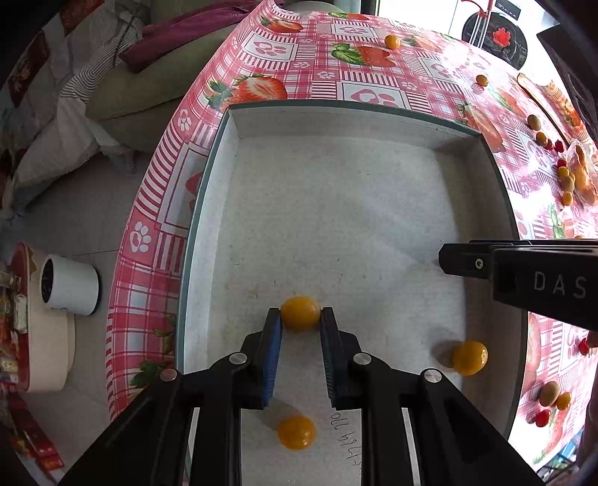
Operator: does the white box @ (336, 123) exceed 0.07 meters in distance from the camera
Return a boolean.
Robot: True
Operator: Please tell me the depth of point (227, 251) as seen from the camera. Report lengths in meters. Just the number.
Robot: 0.147
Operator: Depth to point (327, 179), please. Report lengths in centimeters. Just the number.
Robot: 15.7
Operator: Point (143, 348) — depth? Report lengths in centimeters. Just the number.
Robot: 11.1
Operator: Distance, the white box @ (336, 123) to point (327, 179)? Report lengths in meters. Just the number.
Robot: 0.048
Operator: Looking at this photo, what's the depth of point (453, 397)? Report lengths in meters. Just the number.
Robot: 0.047
